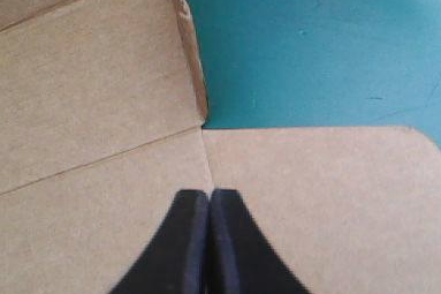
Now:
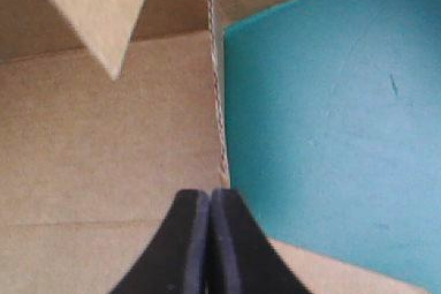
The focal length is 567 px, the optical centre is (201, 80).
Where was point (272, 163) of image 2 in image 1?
[263, 56]
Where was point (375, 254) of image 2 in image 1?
[370, 124]
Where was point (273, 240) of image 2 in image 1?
[269, 126]
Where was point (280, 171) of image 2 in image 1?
[272, 62]
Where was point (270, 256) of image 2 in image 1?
on the gripper
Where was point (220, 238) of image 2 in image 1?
on the gripper
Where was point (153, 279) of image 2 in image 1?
on the gripper
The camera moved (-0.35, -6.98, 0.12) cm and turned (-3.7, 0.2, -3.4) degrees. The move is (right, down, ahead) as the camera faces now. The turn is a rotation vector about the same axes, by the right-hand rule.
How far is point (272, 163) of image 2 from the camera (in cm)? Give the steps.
Match in image 1: (263, 56)
Lens distortion: small
With the camera's turn undone = (263, 56) rotated by (3.7, -0.2, 3.4) degrees = (264, 23)
Parallax in y = 23 − 163 = -140 px
Pixels from centre = 23 − 80 = -57 px
Depth = (focal length × move down − pixels from centre × move ahead) ÷ parallax = (567 × (-6.98) − (-57) × 0.12) ÷ (-140) = (-3957.66 − (-6.84)) ÷ (-140) = -3950.82 ÷ (-140) = 28.2 cm
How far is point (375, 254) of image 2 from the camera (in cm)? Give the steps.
Match in image 1: (370, 124)
Lens distortion: small
With the camera's turn undone = (370, 124) rotated by (3.7, -0.2, 3.4) degrees = (365, 97)
Parallax in y = 97 − 254 = -157 px
Pixels from centre = 97 − 80 = 17 px
Depth = (focal length × move down − pixels from centre × move ahead) ÷ parallax = (567 × (-6.98) − 17 × 0.12) ÷ (-157) = (-3957.66 − 2.04) ÷ (-157) = -3959.7 ÷ (-157) = 25.2 cm
